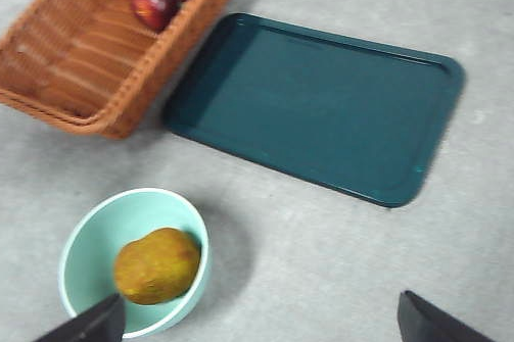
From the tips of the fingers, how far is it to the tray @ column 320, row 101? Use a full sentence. The tray @ column 320, row 101 is located 34.7 centimeters from the end effector's fingertips.
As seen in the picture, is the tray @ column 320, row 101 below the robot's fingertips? No.
